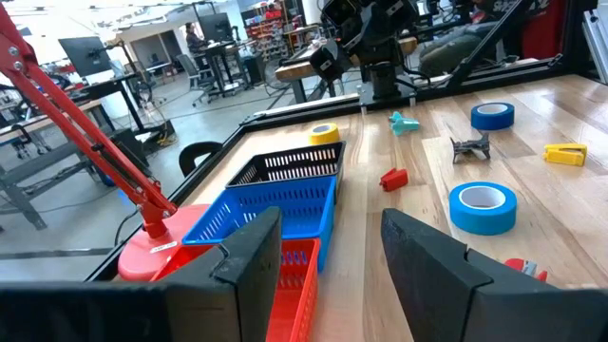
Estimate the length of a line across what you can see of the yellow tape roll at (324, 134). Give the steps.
Physical size ≈ 5.9 cm
Opposite edges: (309, 135), (338, 131)
Size in the image = √((338 - 309)² + (135 - 131)²) = 29 px
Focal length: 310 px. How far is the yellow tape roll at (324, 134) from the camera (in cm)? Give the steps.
Depth = focal length · physical size / size in the image = 310 · 5.9 / 29 = 63.1 cm
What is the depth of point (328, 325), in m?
0.271
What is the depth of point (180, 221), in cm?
44.3
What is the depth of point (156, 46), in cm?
464.6
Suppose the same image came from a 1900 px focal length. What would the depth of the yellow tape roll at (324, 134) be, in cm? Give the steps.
Depth = focal length · physical size / size in the image = 1900 · 5.9 / 29 = 386.6 cm
